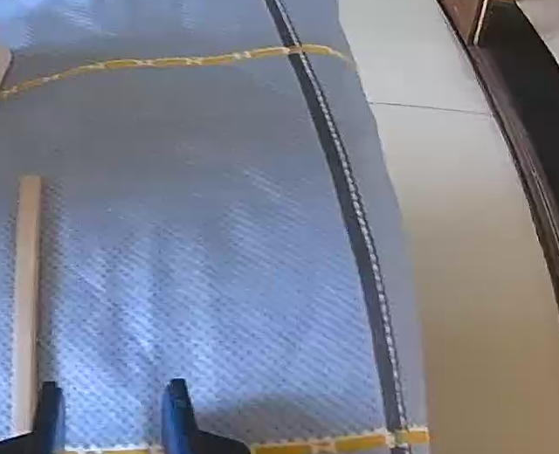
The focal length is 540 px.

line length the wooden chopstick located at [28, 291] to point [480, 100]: 90.9 cm.
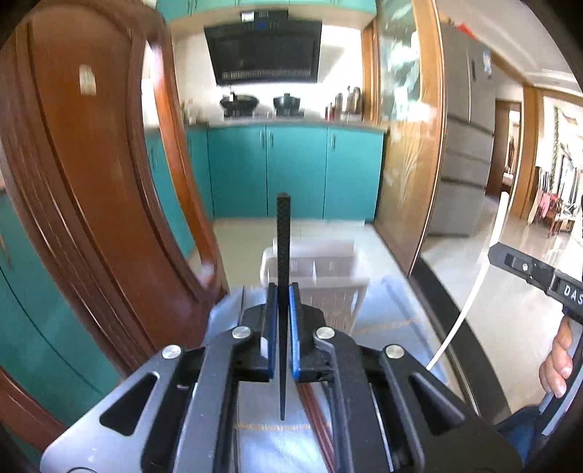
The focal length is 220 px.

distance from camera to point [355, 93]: 150.0 cm.
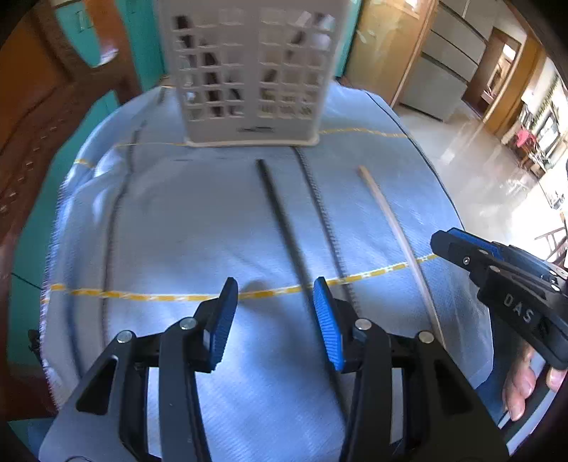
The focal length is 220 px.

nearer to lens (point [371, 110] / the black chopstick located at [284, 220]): The black chopstick located at [284, 220].
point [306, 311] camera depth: 12.5 cm.
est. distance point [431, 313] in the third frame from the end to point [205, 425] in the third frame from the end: 57.2 cm.
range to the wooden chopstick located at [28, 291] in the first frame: 15.0 cm.
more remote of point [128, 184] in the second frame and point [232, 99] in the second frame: Point [232, 99] in the second frame.
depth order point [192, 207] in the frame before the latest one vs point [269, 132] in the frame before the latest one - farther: Point [269, 132] in the frame before the latest one.
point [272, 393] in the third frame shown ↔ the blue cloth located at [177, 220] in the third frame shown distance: 12.8 cm.
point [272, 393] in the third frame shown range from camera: 9.9 cm.
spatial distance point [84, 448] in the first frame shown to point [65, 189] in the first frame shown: 9.2 cm.
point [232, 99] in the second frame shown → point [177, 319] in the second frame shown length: 158.6 cm.
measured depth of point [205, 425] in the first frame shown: 13.3 cm.
